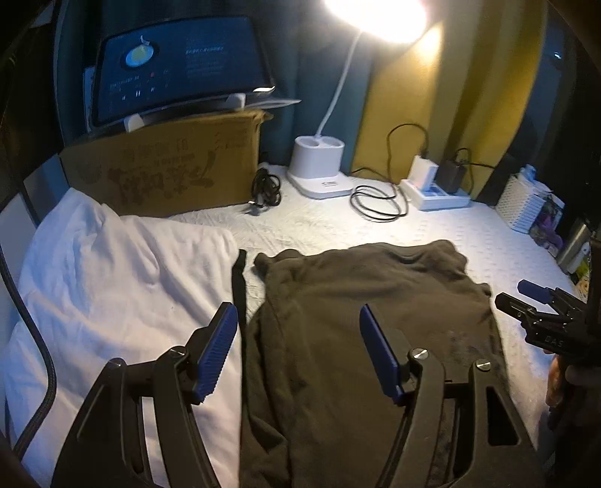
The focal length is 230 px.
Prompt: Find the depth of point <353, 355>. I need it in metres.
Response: 0.173 m

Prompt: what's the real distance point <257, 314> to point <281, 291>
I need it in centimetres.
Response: 3.1 cm

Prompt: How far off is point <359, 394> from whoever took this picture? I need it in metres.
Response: 0.145 m

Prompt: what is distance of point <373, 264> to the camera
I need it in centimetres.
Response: 24.9 cm

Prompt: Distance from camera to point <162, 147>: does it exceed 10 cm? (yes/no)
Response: yes

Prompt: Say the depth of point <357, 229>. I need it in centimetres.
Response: 31.9 cm

